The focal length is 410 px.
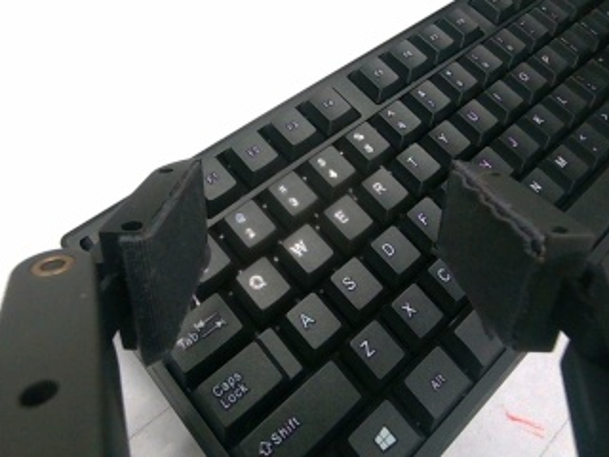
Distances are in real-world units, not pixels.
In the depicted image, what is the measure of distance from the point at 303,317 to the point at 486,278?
58 mm

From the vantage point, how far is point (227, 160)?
153 millimetres

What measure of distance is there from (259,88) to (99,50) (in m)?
0.077

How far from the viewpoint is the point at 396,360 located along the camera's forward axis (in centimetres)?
12.7

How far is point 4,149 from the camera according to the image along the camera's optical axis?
0.162 meters

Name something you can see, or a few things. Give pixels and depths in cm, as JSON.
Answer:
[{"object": "keyboard", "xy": [389, 191], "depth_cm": 15.1}]

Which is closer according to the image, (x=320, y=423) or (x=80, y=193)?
(x=320, y=423)

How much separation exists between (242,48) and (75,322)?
0.173 m

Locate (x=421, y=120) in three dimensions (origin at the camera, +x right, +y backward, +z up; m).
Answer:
(0.048, -0.172, 0.045)

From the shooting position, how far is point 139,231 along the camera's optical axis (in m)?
0.076

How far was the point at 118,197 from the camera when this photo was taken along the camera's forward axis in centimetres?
15.9

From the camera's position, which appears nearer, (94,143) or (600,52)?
(94,143)

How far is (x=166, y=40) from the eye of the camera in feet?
0.648

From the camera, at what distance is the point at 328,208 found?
0.145 meters

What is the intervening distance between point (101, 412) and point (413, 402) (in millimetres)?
99

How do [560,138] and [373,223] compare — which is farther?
[560,138]

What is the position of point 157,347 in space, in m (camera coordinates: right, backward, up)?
(-0.030, -0.082, -0.024)

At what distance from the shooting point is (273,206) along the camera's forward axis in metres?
0.145
